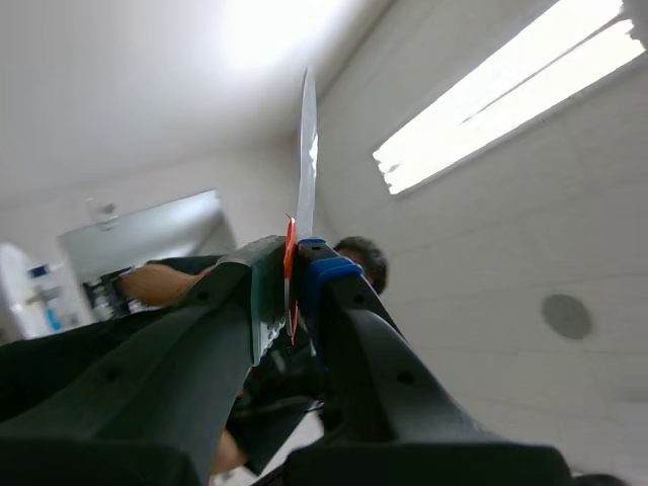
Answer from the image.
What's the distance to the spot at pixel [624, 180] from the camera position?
3.9 ft
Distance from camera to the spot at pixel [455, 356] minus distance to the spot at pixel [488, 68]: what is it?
2.2 ft
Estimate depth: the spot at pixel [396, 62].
5.9 ft
